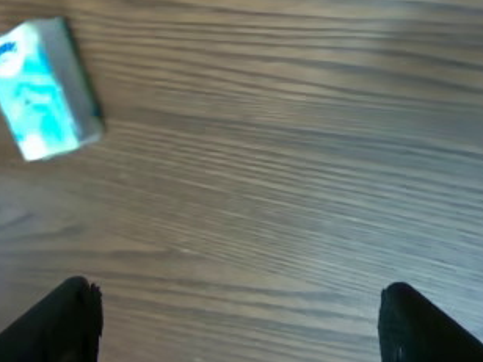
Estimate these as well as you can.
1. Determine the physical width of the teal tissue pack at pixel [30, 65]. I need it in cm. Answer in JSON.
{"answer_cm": 5}
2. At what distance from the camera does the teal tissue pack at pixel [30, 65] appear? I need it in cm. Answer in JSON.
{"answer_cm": 28}
